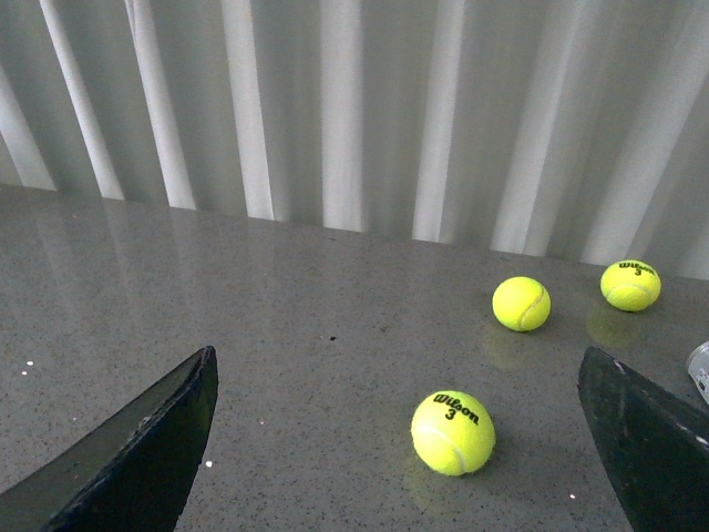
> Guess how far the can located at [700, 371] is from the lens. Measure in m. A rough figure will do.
0.45 metres
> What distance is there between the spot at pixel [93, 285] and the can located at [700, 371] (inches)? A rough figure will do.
29 inches
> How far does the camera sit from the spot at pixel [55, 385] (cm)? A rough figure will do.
45 centimetres
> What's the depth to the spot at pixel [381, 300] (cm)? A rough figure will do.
59 centimetres
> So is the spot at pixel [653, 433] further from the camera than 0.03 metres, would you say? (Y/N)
Y
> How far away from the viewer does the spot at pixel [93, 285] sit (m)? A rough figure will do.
0.61 metres
